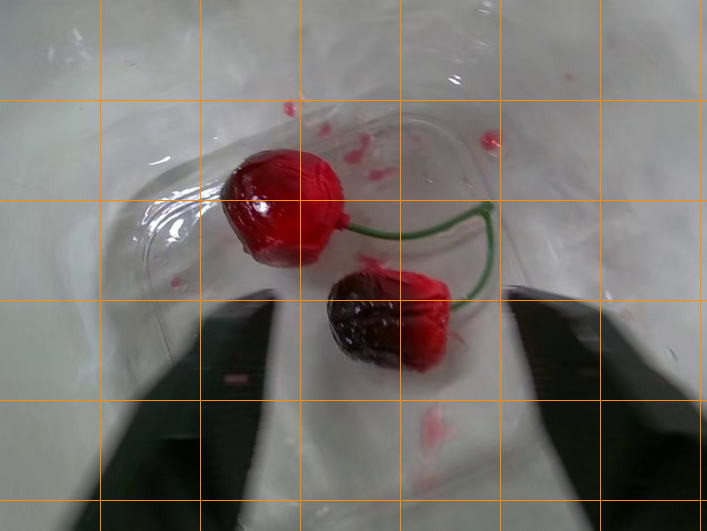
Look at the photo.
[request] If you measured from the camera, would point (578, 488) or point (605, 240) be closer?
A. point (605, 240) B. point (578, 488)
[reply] B
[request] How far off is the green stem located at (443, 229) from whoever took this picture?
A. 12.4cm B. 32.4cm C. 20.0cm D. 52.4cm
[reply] A
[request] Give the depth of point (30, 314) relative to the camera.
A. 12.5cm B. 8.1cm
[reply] A
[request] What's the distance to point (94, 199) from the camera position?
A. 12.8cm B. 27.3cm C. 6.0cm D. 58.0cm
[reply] A
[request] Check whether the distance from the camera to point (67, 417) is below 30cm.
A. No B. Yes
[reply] B
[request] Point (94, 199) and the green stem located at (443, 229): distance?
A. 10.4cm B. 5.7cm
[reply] A
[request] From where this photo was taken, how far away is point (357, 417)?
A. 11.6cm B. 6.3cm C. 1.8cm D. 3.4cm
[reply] A
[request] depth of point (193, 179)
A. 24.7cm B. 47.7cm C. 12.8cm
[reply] C
